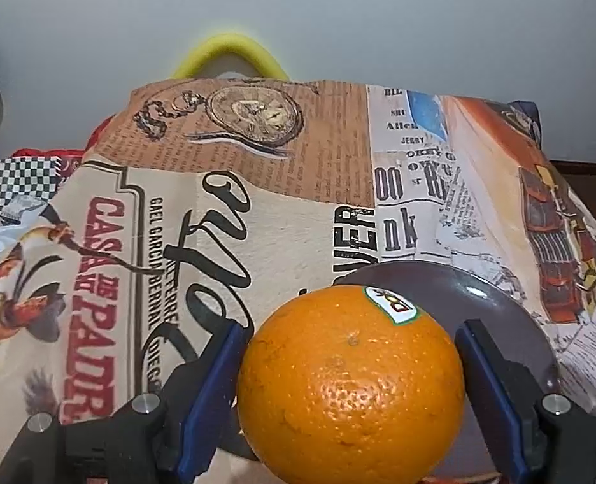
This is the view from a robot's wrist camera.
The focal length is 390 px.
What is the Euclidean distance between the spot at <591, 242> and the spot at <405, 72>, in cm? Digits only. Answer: 107.2
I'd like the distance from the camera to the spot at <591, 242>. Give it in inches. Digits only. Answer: 14.7
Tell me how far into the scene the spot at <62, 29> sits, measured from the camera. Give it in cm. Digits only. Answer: 97.3
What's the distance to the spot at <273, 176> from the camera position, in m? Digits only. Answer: 0.422
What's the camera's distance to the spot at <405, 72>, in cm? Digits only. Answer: 125.9
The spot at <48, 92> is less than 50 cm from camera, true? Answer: no
